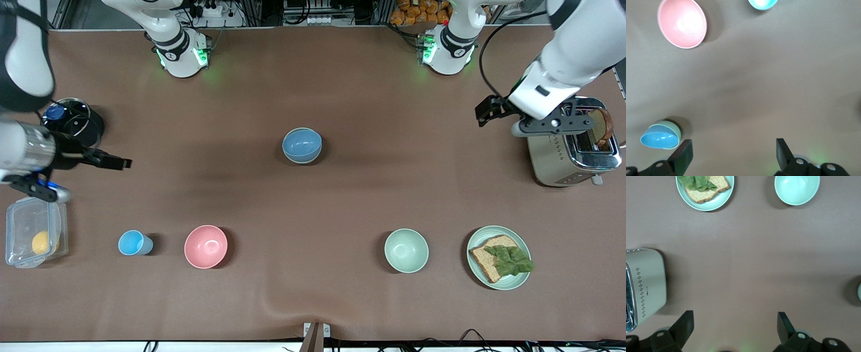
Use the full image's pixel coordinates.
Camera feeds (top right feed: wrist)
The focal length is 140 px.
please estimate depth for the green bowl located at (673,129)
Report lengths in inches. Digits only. 21.9
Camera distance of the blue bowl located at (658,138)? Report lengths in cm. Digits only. 59.3
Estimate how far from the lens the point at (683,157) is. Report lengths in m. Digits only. 0.126
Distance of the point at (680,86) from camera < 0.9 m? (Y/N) Y
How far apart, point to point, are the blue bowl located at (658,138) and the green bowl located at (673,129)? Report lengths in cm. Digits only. 10.0
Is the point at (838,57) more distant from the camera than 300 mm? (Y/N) Y
